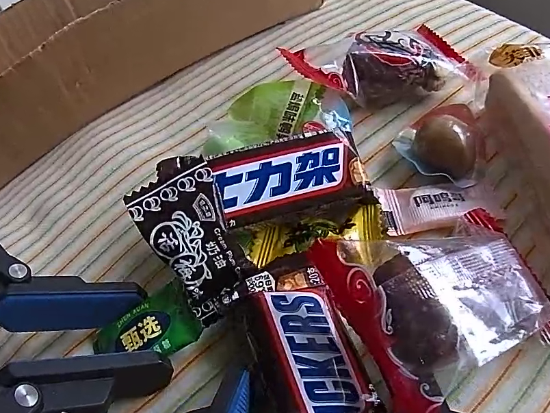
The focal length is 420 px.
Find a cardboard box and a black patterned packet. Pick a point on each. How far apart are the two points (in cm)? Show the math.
Cardboard box: pixel (132, 43), depth ≈ 18.2 cm
Black patterned packet: pixel (185, 242), depth ≈ 12.5 cm
Offset in the image plane ≈ 12.5 cm
Depth offset = 18.2 - 12.5 = 5.7 cm
Straight-line distance = sqrt(offset in the image plane^2 + depth offset^2) = sqrt(12.5^2 + 5.7^2) = 13.7 cm
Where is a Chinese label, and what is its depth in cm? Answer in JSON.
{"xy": [281, 178], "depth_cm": 14.0}
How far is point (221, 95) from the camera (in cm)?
20.5
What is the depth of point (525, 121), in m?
0.143
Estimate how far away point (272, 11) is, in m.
0.225
